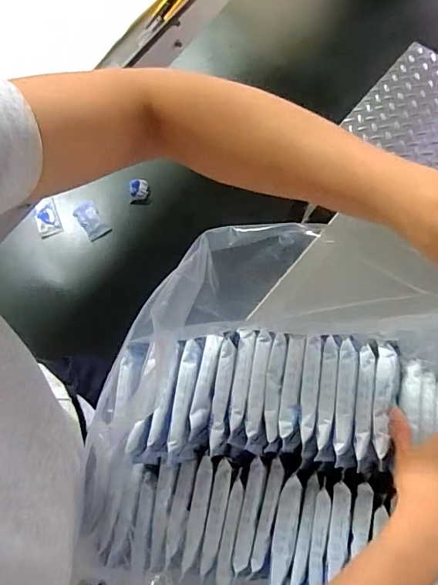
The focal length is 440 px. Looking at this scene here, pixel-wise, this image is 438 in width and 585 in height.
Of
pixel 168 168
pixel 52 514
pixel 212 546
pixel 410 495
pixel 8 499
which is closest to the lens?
pixel 8 499

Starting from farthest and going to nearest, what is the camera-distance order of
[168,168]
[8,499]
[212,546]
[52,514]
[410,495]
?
[168,168]
[212,546]
[410,495]
[52,514]
[8,499]

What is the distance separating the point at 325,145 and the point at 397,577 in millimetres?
299

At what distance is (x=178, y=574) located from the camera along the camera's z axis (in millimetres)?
460

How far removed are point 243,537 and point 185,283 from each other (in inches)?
12.46

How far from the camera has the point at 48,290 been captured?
5.341 feet

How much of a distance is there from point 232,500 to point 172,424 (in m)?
0.120

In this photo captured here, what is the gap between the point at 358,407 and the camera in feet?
1.491

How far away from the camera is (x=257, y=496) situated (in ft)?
1.616

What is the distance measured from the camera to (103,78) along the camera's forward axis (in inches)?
11.84

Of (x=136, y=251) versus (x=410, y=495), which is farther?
(x=136, y=251)

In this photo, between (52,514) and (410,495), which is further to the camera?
(410,495)

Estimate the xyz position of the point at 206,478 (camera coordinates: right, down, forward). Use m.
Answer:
(-0.014, 0.212, 0.496)

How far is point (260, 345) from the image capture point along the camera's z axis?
0.484 meters

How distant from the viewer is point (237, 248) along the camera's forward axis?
0.325 m

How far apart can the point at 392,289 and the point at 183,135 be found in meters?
0.172

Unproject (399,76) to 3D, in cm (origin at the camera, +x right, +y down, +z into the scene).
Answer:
(50.0, -59.9, 121.1)

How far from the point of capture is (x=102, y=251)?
1.648 m

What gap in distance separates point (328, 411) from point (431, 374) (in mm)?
119

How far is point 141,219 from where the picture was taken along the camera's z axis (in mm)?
1630

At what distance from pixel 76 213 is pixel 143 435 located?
1.316m

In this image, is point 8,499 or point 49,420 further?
point 49,420

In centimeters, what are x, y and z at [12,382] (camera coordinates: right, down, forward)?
(-12.8, 5.6, 27.1)
